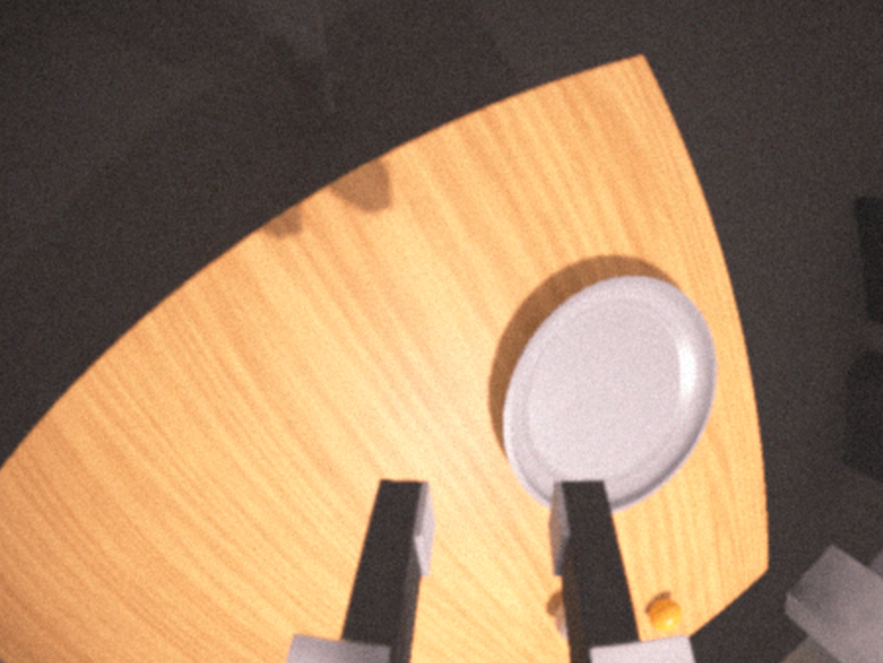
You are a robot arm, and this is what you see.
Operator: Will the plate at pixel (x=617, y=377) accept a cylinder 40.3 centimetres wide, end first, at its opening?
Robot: No.
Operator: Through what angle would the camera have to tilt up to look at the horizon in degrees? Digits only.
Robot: 75
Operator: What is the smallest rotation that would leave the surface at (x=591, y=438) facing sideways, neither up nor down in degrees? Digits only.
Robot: 90
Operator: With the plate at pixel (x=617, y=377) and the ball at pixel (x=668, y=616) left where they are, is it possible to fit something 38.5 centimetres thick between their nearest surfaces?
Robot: No.
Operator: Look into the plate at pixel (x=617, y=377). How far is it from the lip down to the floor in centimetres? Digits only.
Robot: 2.0
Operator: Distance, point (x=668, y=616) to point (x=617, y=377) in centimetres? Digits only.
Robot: 32.7
